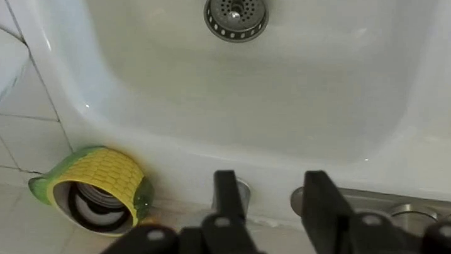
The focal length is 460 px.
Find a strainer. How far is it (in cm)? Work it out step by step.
Position in the image: (234, 12)
Endpoints: (206, 24), (264, 2)
Apparent span = √((264 − 206)² + (24 − 2)²) = 62 px
Real span ≈ 7.7 cm
Depth = focal length × real span ÷ apparent span = 460 × 7.7 ÷ 62 = 57.1 cm
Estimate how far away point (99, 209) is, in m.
0.601
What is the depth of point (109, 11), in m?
0.564
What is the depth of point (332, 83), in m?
0.572
